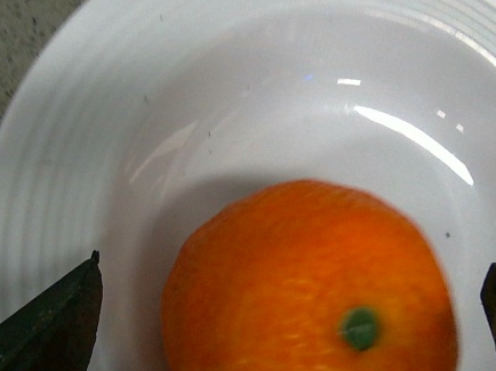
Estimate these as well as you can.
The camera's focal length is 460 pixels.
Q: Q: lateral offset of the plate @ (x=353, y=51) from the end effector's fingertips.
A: Roughly 2.7 cm right for the plate @ (x=353, y=51).
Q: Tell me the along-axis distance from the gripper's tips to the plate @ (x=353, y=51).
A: 8.2 cm forward.
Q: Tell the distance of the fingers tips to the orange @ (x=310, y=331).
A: roughly 1.9 cm
